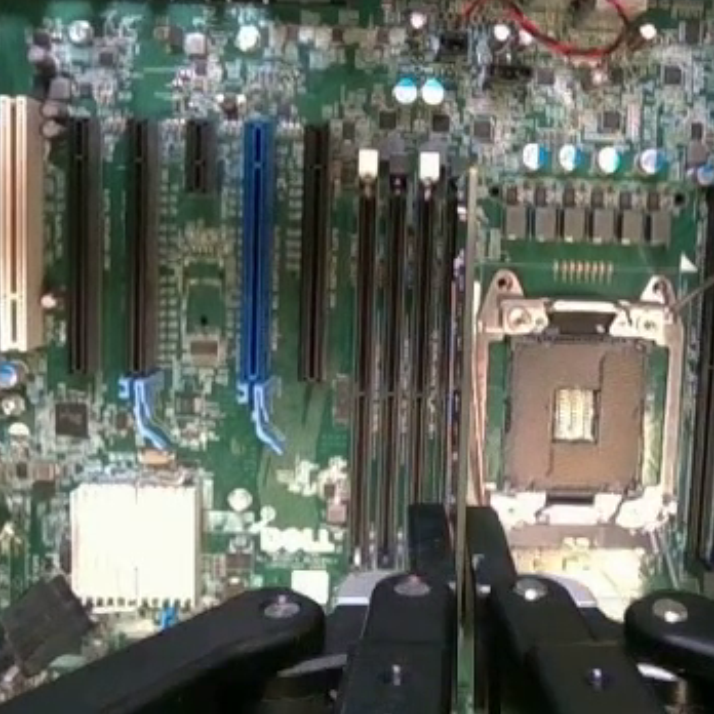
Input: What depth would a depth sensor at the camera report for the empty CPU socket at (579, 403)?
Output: approximately 0.293 m
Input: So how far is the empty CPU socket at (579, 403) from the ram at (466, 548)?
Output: approximately 0.166 m
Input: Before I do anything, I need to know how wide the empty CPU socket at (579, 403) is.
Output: approximately 0.048 m
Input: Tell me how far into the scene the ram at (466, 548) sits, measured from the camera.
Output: approximately 0.137 m
